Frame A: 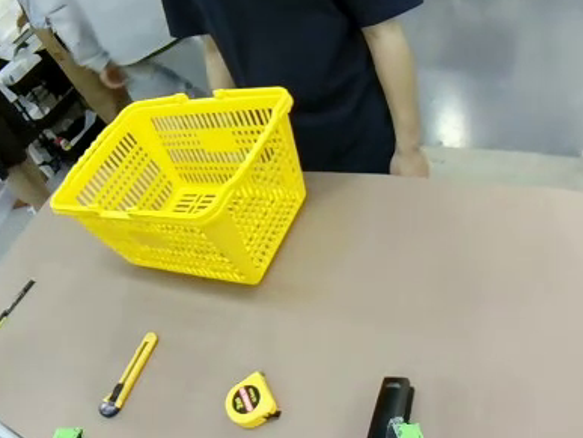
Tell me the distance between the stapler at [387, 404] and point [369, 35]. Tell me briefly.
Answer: It comes to 62.0cm.
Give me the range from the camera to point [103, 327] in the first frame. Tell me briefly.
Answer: Estimated at 85.2cm.
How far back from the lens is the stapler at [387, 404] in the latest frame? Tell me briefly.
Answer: It's 55.2cm away.
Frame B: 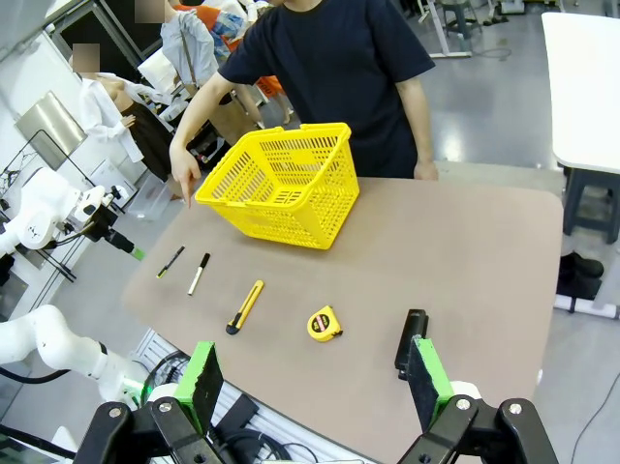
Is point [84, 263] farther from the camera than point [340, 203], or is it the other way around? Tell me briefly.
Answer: Point [84, 263] is the more distant one.
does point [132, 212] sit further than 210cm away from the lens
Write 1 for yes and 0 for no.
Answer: 1
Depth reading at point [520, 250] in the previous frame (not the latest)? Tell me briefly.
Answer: 66.8cm from the camera.
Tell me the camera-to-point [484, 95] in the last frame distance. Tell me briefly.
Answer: About 234.4cm.
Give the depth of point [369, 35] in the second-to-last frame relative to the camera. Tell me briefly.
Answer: Looks like 90.4cm.
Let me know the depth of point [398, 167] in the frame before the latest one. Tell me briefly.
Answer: 104.4cm or so.
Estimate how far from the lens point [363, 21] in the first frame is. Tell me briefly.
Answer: 86.9cm or so.
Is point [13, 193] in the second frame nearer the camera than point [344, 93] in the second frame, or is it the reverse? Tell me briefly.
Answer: It looks like point [344, 93] in the second frame is nearer.
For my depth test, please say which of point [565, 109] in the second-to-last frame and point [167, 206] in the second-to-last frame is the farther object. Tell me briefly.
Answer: The farther one is point [565, 109] in the second-to-last frame.
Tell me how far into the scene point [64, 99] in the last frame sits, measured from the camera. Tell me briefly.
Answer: 312.0cm, roughly.
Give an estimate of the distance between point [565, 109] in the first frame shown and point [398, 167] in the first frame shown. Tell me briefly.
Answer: It comes to 149.0cm.
